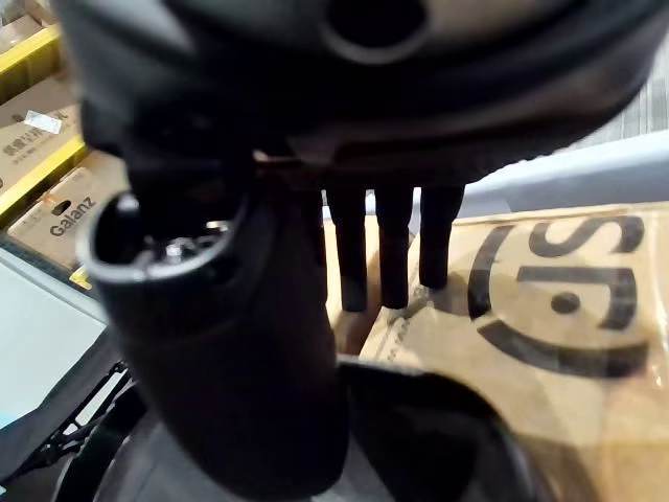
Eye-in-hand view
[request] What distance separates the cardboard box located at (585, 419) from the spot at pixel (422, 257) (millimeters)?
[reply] Roughly 75 mm.
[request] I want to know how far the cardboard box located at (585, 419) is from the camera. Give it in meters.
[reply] About 0.094 m.
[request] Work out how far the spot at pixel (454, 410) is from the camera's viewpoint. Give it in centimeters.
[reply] Approximately 9.1 cm.
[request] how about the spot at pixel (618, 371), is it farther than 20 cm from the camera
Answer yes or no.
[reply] No
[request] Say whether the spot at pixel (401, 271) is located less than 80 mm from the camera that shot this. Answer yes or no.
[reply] No
